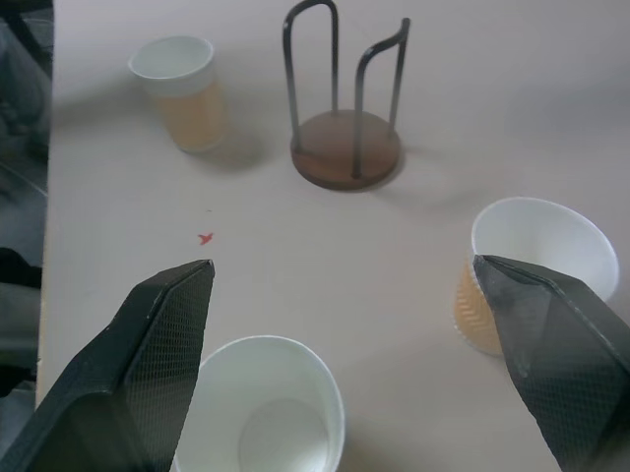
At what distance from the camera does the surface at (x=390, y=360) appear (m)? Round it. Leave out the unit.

0.26

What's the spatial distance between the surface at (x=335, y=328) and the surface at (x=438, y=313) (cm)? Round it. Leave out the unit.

7

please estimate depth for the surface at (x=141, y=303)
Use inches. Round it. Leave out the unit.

3

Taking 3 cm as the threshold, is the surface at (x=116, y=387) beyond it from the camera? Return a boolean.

True

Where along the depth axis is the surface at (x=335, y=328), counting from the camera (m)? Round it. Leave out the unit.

0.27

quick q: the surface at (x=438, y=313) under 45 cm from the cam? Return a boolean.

True

